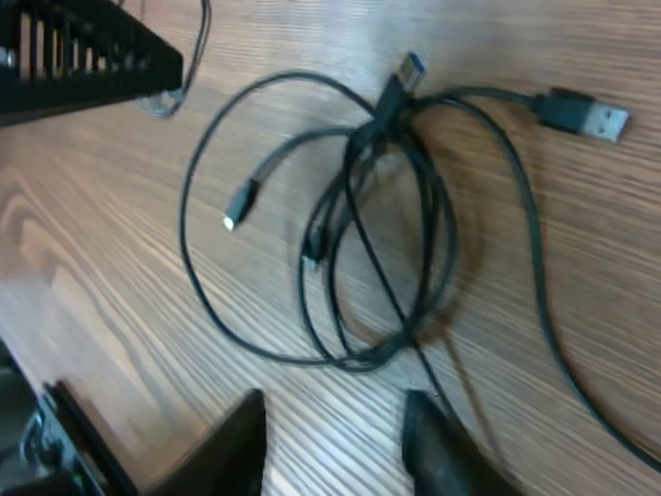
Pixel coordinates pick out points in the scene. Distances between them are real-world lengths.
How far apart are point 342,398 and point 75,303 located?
14.51 inches

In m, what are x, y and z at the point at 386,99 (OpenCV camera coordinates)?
(0.029, -0.076, 0.228)

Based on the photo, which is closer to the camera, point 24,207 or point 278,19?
point 278,19

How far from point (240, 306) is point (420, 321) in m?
0.141

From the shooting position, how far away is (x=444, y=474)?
6.6cm

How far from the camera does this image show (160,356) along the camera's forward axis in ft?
1.239

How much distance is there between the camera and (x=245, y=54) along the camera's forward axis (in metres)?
0.312

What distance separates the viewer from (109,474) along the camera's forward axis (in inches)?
16.16

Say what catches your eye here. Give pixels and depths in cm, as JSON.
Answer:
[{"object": "USB plug", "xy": [583, 113], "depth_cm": 17.4}, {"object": "small plug", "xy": [233, 219], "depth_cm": 31.2}]

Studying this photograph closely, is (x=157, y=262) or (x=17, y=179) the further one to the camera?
(x=17, y=179)

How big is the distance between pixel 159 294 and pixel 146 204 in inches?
3.16

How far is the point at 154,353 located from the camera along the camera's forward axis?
1.260 feet

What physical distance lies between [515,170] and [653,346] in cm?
8.7

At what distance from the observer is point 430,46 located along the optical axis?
22.2cm

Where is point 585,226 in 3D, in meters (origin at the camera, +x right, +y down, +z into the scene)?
(0.103, -0.009, 0.177)

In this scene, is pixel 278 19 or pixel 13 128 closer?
pixel 278 19

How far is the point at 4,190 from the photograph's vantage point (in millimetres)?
649

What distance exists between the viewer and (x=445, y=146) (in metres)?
0.216
